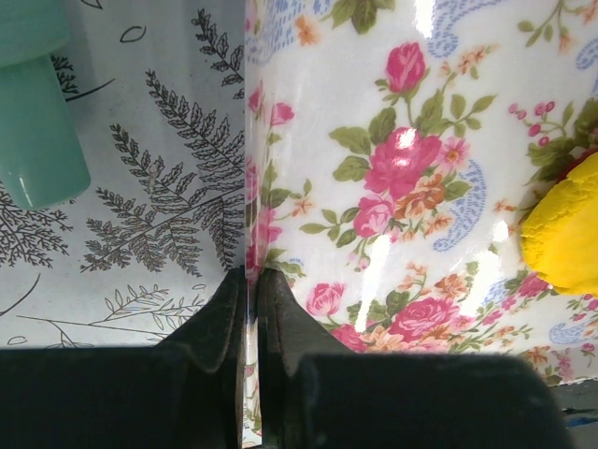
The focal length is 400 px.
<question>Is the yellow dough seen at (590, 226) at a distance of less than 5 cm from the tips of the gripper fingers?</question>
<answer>no</answer>
